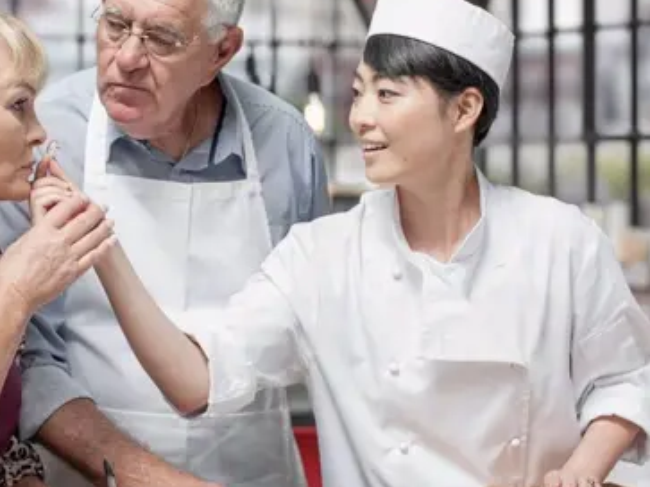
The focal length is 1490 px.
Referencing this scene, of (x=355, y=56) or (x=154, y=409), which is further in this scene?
(x=355, y=56)

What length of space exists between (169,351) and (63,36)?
620cm

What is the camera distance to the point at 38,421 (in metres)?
2.59

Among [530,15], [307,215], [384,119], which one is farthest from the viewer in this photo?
[530,15]

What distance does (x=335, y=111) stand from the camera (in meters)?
9.70

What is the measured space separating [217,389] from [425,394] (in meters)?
0.36

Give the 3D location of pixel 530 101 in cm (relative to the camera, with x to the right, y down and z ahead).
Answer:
(111, -77, 809)

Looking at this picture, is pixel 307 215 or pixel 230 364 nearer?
pixel 230 364

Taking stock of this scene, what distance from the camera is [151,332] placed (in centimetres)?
251

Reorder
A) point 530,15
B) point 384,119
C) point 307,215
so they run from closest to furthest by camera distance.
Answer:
point 384,119 < point 307,215 < point 530,15

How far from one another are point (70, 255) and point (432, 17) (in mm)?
781

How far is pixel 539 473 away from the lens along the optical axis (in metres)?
2.64

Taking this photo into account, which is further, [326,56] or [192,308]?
[326,56]

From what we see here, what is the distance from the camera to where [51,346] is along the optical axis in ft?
8.92

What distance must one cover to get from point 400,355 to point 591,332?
34 cm

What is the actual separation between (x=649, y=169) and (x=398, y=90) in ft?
17.5

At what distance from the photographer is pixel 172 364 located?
99.7 inches

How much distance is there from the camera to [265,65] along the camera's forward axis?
926 cm

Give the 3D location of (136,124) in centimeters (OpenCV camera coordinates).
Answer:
(-36, -23, 282)

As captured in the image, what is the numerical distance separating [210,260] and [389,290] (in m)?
0.46

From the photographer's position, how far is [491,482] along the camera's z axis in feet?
8.55

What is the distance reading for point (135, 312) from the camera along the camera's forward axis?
2.50 m

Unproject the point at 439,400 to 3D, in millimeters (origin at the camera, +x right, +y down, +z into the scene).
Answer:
(198, 271, 2591)
